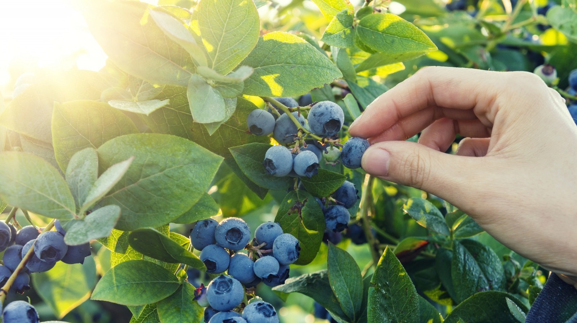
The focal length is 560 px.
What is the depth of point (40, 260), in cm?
25.6
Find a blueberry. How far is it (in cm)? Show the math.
Location: (224, 293)
Edge pixels: (206, 296), (243, 290)
Apparent size = √((243 − 206)² + (296 − 290)²) = 37 px
Actual size ≈ 1.7 cm
Distance = focal length × actual size / apparent size = 560 × 1.7 / 37 = 25.7 cm
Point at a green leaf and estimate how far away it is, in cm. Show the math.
Location: (157, 177)
Edge pixels: (99, 202), (221, 161)
Apparent size = √((221 − 99)² + (202 − 161)²) = 129 px
Actual size ≈ 5.5 cm
Distance = focal length × actual size / apparent size = 560 × 5.5 / 129 = 23.9 cm
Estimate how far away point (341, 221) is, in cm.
31.6
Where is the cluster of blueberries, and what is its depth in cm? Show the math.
Location: (307, 153)
Edge pixels: (249, 129), (366, 147)
Apparent size = √((366 − 249)² + (147 − 129)²) = 118 px
Actual size ≈ 6.1 cm
Distance = focal length × actual size / apparent size = 560 × 6.1 / 118 = 28.9 cm
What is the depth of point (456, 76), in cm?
32.6
